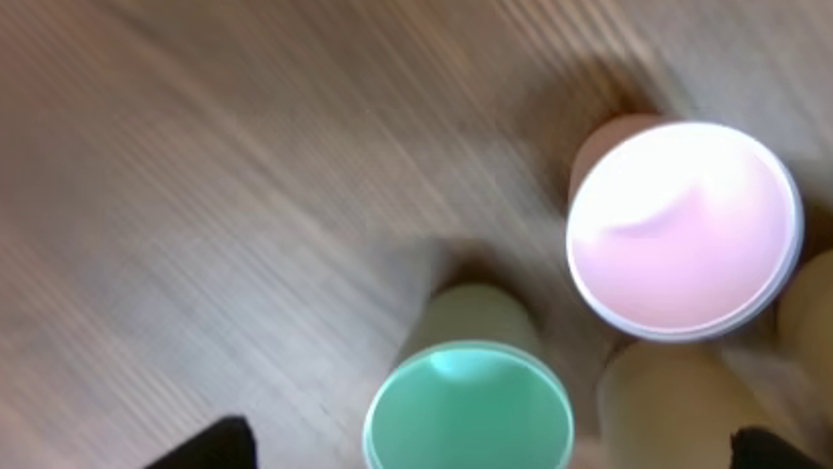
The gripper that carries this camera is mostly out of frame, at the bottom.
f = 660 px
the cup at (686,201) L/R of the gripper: right
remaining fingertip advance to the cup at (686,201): 0.147 m
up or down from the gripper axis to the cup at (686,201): down
